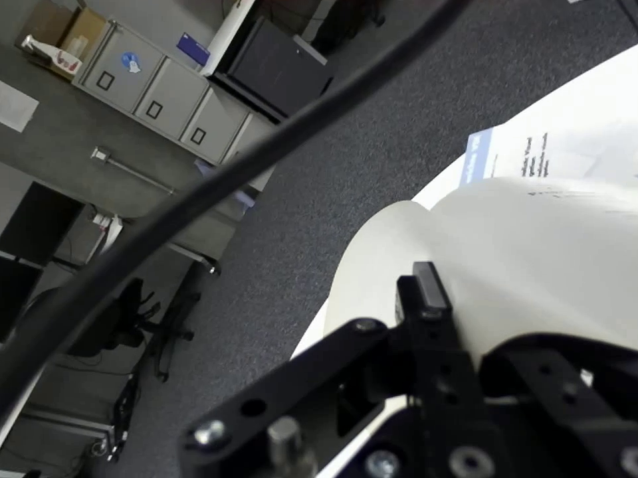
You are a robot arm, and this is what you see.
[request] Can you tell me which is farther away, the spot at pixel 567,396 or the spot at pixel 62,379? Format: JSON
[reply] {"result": "spot at pixel 62,379"}
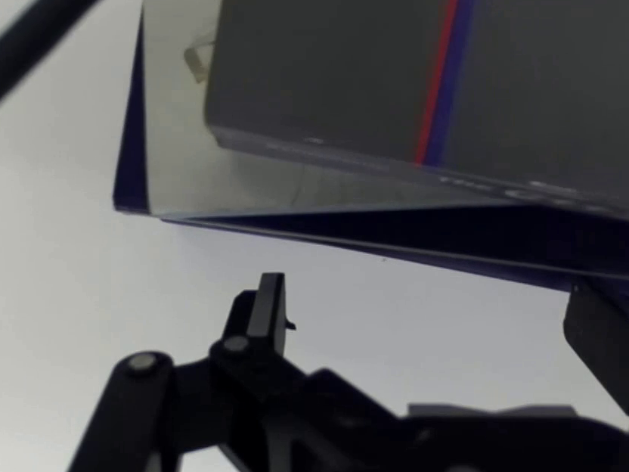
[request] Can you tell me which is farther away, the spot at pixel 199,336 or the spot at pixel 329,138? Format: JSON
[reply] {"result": "spot at pixel 199,336"}
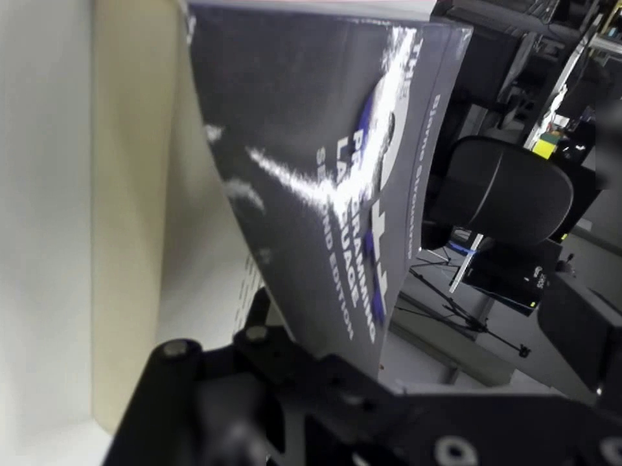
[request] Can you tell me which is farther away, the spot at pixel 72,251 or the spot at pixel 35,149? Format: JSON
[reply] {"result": "spot at pixel 72,251"}
